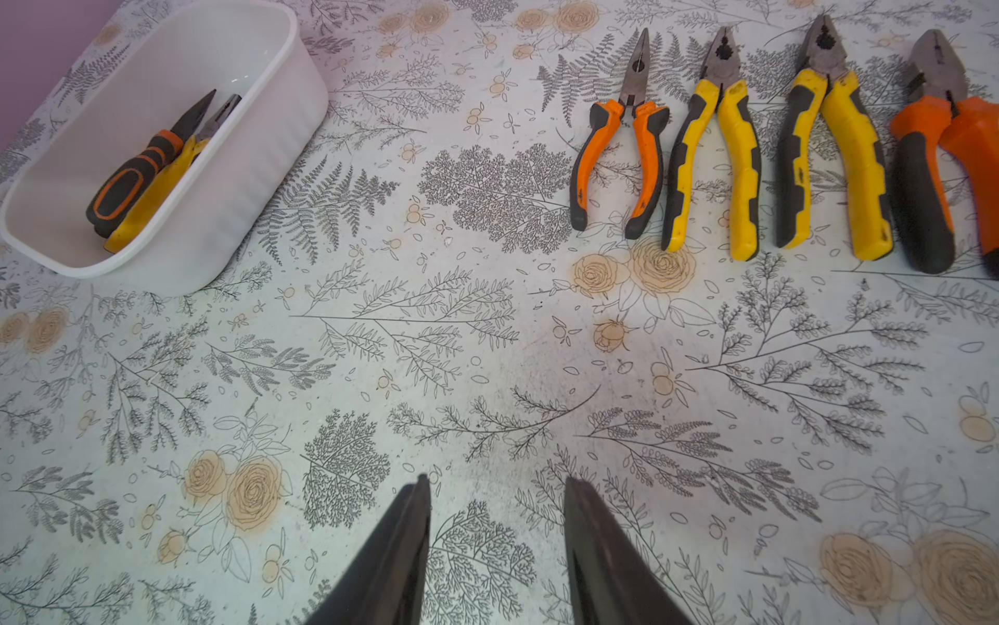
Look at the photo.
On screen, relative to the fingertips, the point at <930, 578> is lower.
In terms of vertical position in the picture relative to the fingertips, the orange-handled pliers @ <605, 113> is further up.
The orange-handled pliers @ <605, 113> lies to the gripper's right.
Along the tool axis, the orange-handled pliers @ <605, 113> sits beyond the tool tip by 217 mm.
